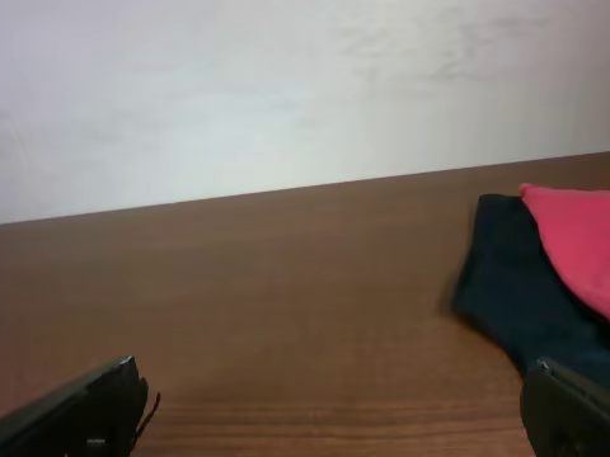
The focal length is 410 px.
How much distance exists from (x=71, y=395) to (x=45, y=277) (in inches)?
21.25

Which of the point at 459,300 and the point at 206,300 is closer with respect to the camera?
the point at 459,300

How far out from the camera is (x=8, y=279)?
1.784ft

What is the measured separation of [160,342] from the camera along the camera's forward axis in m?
0.383

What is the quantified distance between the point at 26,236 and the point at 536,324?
2.318ft

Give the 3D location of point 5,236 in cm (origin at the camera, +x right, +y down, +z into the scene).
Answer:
(-46.9, 1.3, 67.5)

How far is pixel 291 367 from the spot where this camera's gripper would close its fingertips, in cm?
24.3

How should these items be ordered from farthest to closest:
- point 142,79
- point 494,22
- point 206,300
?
point 142,79
point 494,22
point 206,300

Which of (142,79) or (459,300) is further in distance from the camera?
(142,79)

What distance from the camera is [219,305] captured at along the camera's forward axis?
0.414 metres

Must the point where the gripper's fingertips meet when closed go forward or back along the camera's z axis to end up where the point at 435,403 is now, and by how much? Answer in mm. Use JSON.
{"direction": "forward", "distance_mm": 178}

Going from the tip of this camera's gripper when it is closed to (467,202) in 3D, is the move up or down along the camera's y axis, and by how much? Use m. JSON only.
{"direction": "up", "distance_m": 0.067}

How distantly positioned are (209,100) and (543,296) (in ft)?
1.593

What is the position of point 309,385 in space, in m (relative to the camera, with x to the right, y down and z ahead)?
(0.004, 0.117, 0.307)

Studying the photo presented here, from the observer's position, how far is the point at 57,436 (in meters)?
0.070

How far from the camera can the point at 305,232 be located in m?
0.512

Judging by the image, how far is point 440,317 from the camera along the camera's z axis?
0.341 m

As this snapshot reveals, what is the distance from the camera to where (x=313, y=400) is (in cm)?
29.4

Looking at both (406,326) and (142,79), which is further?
(142,79)

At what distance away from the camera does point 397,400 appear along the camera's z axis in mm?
280

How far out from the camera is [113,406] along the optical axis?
85 millimetres

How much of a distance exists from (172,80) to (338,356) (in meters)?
0.451

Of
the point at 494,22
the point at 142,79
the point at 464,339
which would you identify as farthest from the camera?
the point at 142,79

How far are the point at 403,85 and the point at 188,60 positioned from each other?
293 mm

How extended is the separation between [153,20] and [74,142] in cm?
22.7

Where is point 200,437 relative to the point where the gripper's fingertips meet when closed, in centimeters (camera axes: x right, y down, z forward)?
(-7.7, 10.9, 19.2)

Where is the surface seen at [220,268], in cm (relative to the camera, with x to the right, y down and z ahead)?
(-9.4, 4.5, 47.4)
